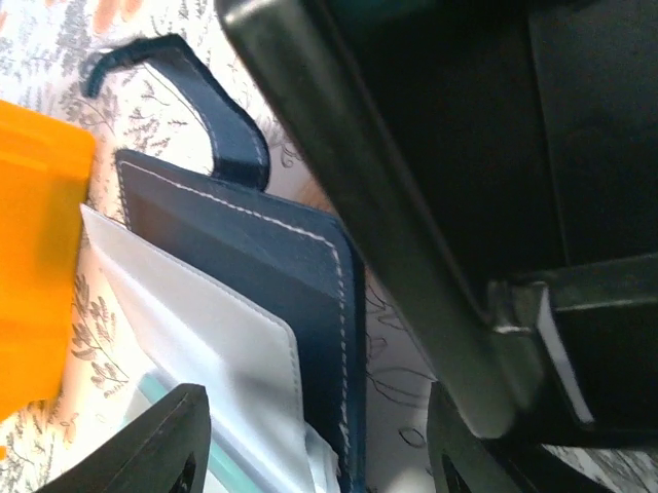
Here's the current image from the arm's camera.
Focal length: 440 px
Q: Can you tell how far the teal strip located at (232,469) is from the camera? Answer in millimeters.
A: That's 121mm.
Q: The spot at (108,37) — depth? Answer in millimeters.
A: Close to 268mm.
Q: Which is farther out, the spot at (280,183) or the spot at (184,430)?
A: The spot at (280,183) is farther.
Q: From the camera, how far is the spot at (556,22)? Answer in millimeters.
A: Depth: 96mm.
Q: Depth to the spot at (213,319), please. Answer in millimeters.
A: Its depth is about 95mm.
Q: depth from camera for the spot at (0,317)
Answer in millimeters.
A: The depth is 195mm.
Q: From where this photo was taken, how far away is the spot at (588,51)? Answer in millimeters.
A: Around 91mm.
